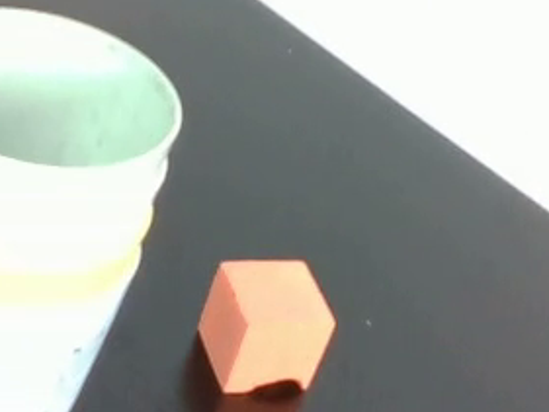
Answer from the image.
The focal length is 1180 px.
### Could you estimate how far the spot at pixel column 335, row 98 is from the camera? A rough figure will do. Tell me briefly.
Its depth is about 651 mm.

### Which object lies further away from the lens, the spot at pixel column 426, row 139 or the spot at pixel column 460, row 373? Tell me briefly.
the spot at pixel column 426, row 139

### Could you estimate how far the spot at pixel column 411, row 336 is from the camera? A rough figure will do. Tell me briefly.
Its depth is about 503 mm.

